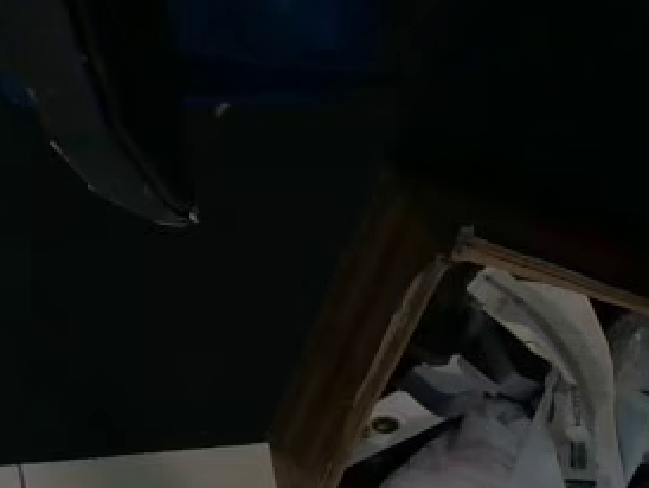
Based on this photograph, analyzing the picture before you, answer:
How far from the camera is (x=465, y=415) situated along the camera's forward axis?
2.305 feet

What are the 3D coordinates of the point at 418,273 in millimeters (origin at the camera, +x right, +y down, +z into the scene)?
(59, 20, 582)

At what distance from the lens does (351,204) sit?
71.3 centimetres

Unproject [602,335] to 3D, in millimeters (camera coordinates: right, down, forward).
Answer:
(199, 66, 659)

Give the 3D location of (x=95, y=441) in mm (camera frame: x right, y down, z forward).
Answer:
(-190, 166, 782)

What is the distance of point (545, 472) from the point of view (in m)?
0.668

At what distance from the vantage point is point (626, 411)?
679 millimetres

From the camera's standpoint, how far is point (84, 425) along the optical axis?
773 millimetres

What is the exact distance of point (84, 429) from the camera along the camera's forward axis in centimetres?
77.4

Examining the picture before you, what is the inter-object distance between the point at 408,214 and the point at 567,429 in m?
0.197

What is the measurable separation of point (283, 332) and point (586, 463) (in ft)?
0.841

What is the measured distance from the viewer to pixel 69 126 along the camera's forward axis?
0.086m

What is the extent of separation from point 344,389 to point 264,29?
24.9 cm

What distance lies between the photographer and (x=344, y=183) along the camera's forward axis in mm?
706

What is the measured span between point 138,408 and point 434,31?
37.8 cm

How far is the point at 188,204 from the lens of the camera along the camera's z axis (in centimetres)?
10.3
